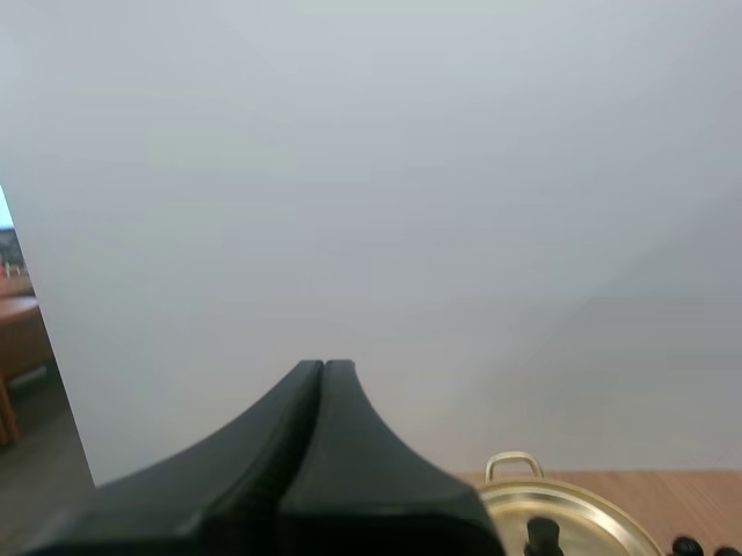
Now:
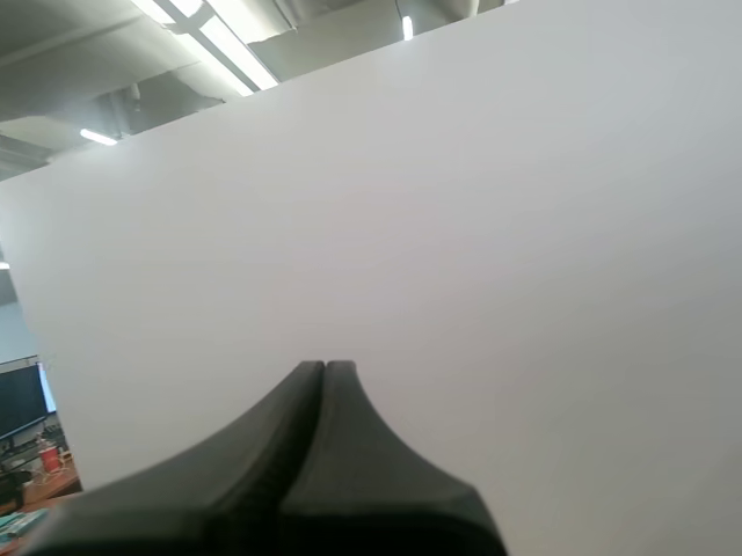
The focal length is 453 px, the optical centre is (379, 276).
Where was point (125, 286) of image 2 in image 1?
out of view
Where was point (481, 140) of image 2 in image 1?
out of view
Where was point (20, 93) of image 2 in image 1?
out of view
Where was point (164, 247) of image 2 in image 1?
out of view
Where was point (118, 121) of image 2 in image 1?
out of view
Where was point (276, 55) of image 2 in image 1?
out of view
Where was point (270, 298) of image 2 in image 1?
out of view
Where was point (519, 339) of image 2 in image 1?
[501, 82]
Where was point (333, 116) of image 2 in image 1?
out of view
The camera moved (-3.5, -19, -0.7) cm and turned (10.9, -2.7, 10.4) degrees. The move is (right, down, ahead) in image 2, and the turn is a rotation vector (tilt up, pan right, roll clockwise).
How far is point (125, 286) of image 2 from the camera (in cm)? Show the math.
In image 1: out of view, so can't triangulate
Depth: about 54.1 cm
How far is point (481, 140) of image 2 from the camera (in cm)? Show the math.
In image 1: out of view, so can't triangulate
Depth: about 45.8 cm
